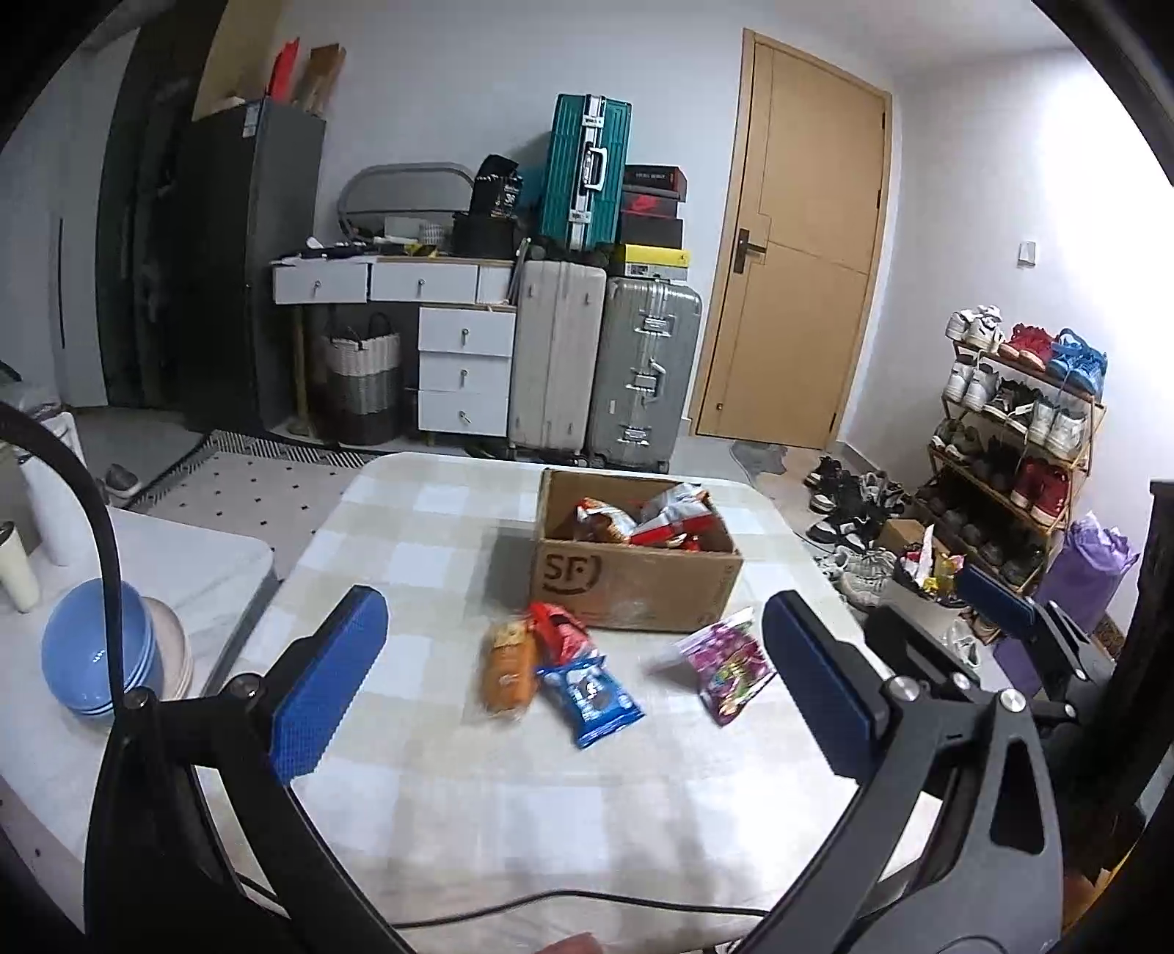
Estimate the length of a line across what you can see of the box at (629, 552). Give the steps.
Real size ≈ 20.4 cm
Endpoints: (536, 542), (741, 564)
Size in pixels = √((741 − 536)² + (564 − 542)²) = 206 px
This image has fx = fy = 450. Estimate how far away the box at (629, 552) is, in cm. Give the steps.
Depth = focal length × real size / size in pixels = 450 × 20.4 / 206 = 44.6 cm
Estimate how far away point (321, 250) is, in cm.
139.5
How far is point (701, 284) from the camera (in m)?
2.08
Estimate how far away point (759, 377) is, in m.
2.30
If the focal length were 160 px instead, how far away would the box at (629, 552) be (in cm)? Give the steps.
Depth = focal length × real size / size in pixels = 160 × 20.4 / 206 = 15.8 cm
